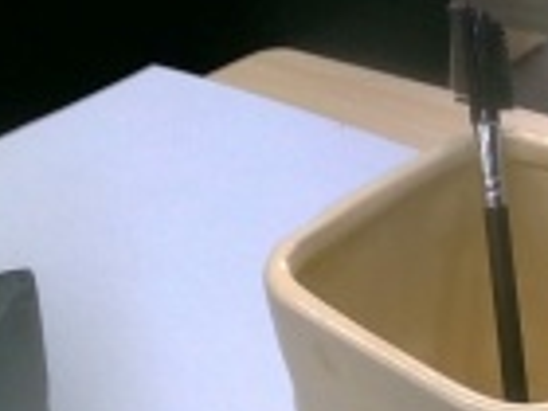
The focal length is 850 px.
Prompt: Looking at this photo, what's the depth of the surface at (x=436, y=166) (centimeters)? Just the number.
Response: 20.1

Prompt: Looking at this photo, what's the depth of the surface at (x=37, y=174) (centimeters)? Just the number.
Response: 50.0

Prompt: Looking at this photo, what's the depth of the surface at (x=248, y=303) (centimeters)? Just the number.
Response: 35.2

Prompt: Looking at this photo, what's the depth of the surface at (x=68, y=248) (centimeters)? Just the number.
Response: 42.0

